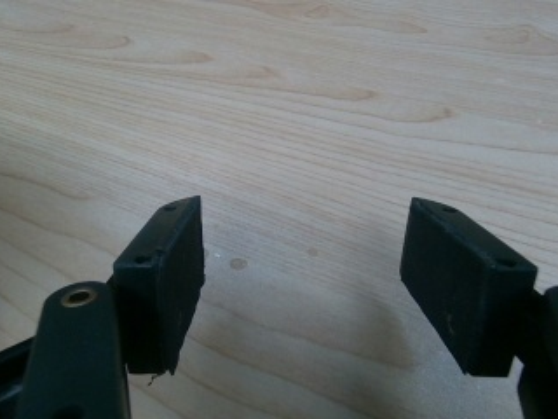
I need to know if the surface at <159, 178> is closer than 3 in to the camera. Nope.
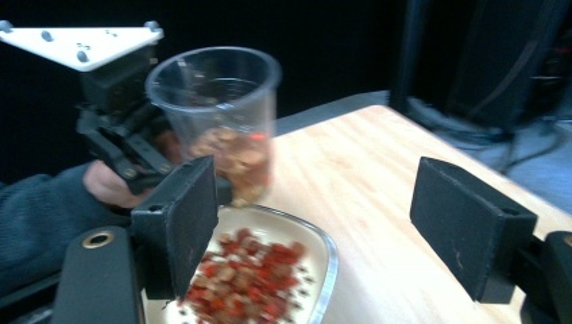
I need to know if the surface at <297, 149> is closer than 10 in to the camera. Nope.
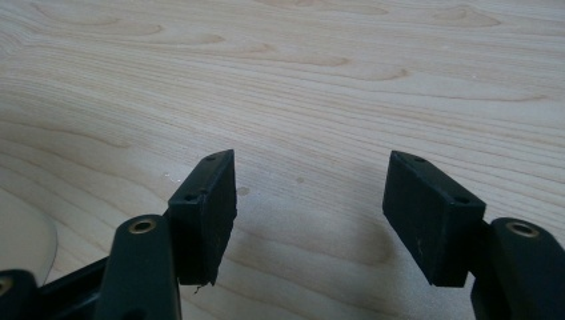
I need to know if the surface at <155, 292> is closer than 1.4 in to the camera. Nope.
